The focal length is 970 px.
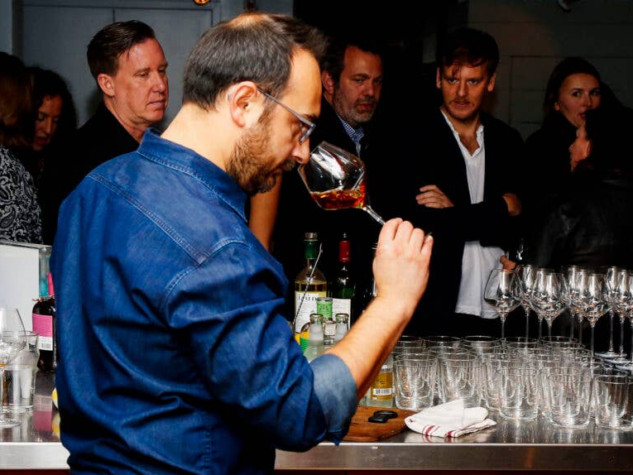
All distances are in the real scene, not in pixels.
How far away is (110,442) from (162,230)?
0.32 meters

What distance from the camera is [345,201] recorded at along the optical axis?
1907 mm

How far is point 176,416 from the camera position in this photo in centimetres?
129

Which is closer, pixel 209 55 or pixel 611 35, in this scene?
pixel 209 55

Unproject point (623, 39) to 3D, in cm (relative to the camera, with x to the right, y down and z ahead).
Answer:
(220, -142, 709)

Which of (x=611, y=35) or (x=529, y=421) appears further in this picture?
(x=611, y=35)

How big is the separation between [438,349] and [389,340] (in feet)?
3.25

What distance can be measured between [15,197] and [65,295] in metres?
1.86

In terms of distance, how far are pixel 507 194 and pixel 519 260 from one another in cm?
41

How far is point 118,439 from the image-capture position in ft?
4.32

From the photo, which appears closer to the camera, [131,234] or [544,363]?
[131,234]

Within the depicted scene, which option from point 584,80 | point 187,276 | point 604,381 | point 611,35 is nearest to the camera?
point 187,276

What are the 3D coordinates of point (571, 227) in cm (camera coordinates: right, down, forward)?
(78, -3, 302)

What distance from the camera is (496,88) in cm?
681

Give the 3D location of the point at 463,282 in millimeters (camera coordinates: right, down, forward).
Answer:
(497, 152, 3308)

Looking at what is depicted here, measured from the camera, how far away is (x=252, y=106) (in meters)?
1.31

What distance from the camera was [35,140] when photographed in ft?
14.5

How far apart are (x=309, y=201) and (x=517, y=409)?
146 centimetres

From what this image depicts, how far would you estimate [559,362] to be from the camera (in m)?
2.17

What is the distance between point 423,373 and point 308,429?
3.43 ft

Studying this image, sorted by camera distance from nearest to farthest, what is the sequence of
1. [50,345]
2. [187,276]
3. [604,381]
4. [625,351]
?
[187,276] → [604,381] → [50,345] → [625,351]

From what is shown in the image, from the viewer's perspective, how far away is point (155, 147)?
134 centimetres

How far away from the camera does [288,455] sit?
1.96 metres
